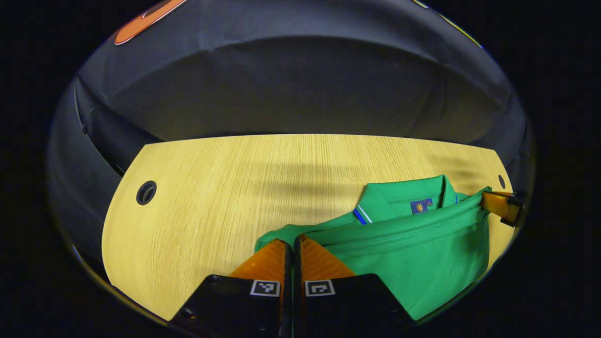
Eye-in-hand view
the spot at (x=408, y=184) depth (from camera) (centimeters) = 18.3
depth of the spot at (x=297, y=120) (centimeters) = 23.0
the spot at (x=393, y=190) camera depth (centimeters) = 18.1
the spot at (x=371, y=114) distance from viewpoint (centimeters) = 21.0
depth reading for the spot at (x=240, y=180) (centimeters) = 20.8
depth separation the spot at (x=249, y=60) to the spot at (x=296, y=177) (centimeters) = 6.7
